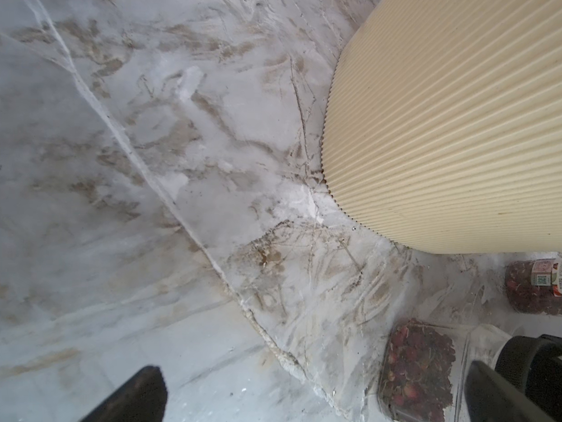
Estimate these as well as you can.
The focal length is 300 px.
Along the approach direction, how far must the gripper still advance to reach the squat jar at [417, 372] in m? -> About 0.10 meters, forward only.
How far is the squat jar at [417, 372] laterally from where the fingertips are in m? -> Something like 0.08 meters right.
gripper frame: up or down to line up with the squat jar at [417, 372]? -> It's down in the gripper's frame.
